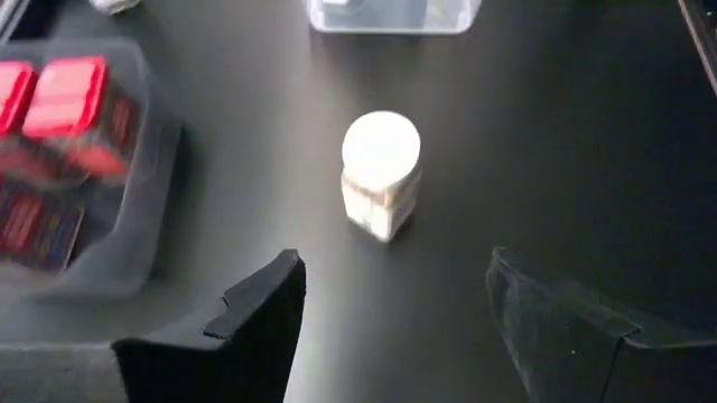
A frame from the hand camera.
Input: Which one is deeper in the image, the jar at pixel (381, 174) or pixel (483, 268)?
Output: Pixel (483, 268) is farther.
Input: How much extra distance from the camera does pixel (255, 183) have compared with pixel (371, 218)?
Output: 2.4 inches, approximately.
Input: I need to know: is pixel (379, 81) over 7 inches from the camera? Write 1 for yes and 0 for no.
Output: 1
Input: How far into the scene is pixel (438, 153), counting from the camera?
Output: It's 13.3 inches away.
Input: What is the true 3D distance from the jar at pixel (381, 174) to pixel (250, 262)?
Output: Straight line: 6.3 inches.
